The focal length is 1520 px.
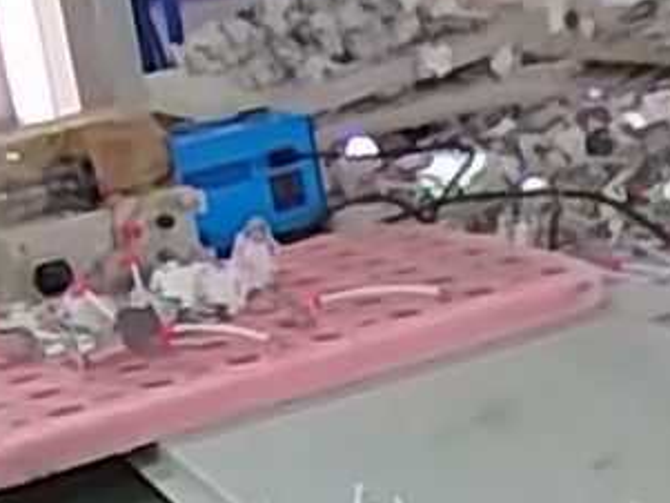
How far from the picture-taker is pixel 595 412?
1.025 m

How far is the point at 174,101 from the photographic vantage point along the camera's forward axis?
86.37 inches

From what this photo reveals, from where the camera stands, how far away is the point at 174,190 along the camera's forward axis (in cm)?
158.2

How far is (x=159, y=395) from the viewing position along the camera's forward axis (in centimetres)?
112.8

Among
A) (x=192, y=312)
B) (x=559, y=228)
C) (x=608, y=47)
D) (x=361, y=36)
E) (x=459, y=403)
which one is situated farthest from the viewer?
(x=608, y=47)

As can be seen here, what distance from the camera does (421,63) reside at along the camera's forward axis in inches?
87.80

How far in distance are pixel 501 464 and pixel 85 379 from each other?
36.8 cm

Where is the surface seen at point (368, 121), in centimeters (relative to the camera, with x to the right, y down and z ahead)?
(4.7, -18.4, 216.0)

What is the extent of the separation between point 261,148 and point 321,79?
424mm

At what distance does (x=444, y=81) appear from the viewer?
7.284 feet

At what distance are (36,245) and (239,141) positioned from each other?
0.271 metres

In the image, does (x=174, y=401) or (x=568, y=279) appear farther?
(x=568, y=279)

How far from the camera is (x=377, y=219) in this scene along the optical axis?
5.397 feet

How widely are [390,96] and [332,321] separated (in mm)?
995

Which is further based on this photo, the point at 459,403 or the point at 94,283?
the point at 94,283

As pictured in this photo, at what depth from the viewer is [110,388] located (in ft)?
3.786

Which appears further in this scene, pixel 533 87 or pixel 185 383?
pixel 533 87

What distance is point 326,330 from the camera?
1189 mm

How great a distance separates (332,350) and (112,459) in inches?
7.40

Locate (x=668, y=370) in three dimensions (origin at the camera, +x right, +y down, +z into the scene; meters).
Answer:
(0.238, 0.085, 1.092)

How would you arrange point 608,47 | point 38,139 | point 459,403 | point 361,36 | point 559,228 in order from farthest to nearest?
1. point 608,47
2. point 361,36
3. point 38,139
4. point 559,228
5. point 459,403

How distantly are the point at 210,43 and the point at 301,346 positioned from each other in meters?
1.047

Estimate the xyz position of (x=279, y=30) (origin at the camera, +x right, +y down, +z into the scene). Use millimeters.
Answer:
(-79, -313, 2166)
